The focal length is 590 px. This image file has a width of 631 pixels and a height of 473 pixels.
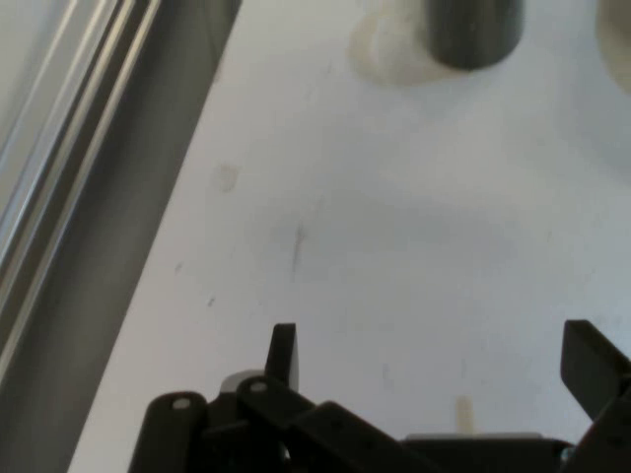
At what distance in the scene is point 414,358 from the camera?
0.34 meters

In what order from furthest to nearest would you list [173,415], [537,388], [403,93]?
[403,93]
[537,388]
[173,415]

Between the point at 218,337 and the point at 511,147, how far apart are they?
0.717 ft

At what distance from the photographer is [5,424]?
414 mm

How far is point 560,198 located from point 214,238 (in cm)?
22.1

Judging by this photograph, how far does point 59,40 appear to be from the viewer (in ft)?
1.60

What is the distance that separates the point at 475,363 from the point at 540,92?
173mm

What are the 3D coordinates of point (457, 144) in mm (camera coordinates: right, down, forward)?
(90, -59, 378)

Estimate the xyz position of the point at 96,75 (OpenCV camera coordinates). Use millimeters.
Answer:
(-174, -129, 478)

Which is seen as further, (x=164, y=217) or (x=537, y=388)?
(x=164, y=217)

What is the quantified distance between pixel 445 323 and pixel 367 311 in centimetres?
4.6

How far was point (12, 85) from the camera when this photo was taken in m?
0.49

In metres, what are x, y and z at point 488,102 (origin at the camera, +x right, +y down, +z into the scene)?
(0.110, -0.085, 0.381)

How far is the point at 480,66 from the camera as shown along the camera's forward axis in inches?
15.24

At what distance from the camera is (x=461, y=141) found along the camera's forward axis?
0.38 metres

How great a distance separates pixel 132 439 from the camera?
379mm

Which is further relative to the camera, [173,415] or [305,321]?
[305,321]

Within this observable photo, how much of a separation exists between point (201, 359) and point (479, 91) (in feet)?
0.81

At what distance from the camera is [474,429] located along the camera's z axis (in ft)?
1.06

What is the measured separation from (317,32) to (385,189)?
0.14 m

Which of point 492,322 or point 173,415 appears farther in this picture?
point 492,322

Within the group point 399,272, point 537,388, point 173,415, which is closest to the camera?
point 173,415

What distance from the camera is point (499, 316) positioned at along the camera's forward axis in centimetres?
33.7
